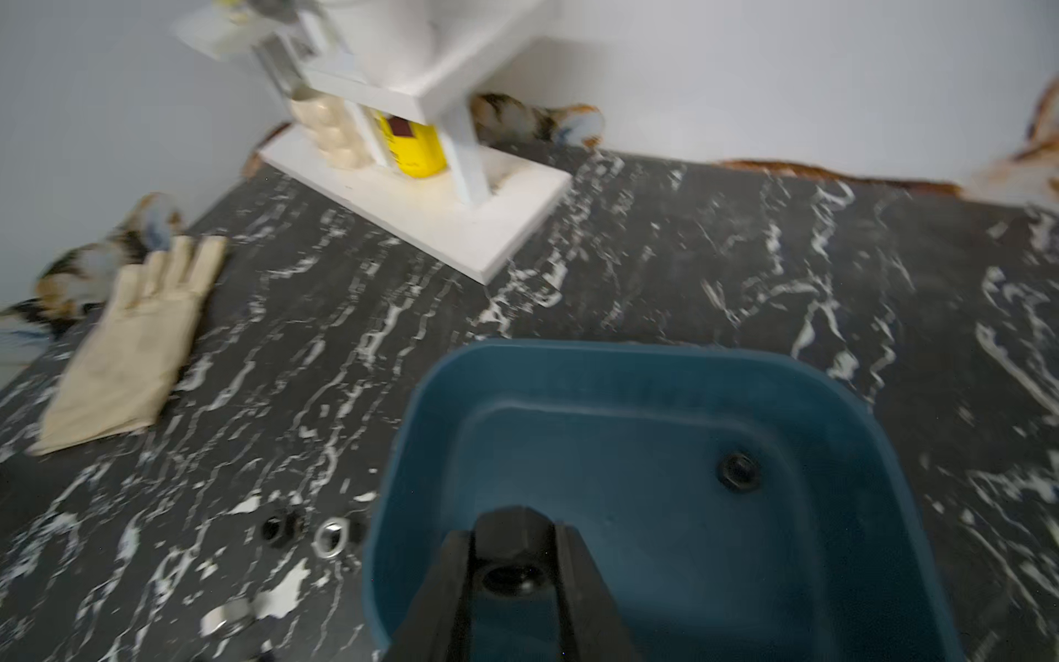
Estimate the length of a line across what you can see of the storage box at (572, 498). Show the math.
True size ≈ 24.6 cm
Edge pixels: (382, 490), (918, 515)
Size in pixels = √((918 − 382)² + (515 − 490)²) = 537 px
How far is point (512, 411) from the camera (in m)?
0.280
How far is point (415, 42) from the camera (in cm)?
22.6
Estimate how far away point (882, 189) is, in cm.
32.6
